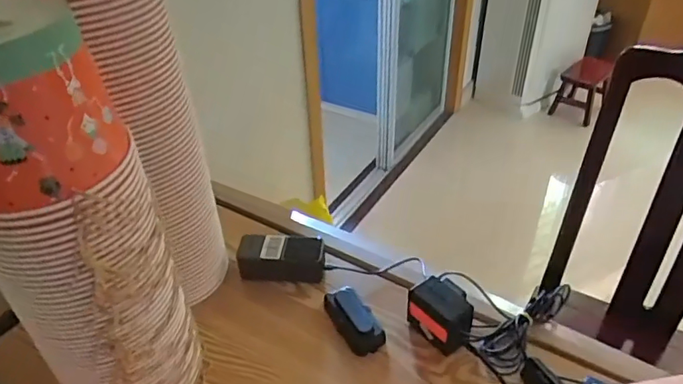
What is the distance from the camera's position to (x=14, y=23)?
0.41 meters

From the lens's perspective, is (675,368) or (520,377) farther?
(675,368)

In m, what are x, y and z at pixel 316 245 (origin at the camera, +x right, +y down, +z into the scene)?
(-0.039, 0.082, 0.811)

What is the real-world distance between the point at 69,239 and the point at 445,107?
7.496 feet

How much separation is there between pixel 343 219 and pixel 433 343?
4.223 feet

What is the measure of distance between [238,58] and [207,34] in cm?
16.4

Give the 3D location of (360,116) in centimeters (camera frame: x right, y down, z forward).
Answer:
(10.3, -42.1, 292.4)

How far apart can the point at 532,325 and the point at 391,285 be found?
20.5cm

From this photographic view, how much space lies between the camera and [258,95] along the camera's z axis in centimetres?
166.3

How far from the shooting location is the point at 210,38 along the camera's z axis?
4.839 ft

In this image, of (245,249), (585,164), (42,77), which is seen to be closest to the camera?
(42,77)

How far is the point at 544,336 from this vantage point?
72.3 centimetres

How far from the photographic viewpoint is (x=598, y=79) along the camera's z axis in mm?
2543

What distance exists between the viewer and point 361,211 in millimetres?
2044

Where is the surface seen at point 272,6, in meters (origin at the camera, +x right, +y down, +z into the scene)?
(-0.200, -0.537, 1.519)

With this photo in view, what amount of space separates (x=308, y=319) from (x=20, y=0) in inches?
20.53

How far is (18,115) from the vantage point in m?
0.39

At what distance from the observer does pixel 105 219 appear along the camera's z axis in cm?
45.6

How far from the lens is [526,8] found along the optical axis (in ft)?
7.75

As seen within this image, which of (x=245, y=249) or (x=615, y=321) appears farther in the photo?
(x=615, y=321)

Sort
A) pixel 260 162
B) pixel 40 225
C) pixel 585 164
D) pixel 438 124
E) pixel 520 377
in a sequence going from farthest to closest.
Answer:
1. pixel 438 124
2. pixel 260 162
3. pixel 585 164
4. pixel 520 377
5. pixel 40 225

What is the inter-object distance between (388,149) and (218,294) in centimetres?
177.1
